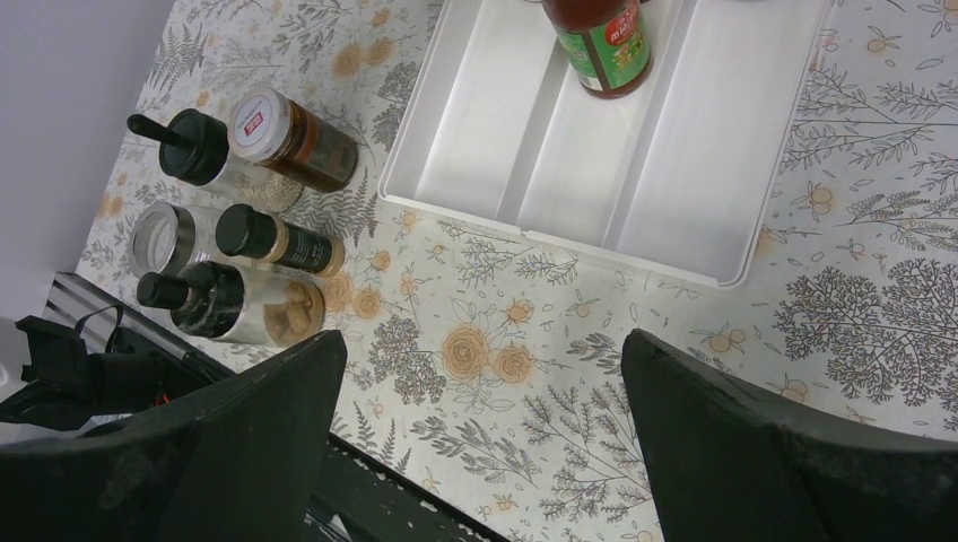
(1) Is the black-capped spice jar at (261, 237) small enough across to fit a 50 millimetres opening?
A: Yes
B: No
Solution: A
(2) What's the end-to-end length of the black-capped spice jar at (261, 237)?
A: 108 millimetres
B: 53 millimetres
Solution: A
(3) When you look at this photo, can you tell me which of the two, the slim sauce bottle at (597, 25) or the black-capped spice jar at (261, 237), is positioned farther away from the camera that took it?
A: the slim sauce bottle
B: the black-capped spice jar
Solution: B
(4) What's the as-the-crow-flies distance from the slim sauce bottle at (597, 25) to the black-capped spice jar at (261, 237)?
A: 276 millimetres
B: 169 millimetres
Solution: A
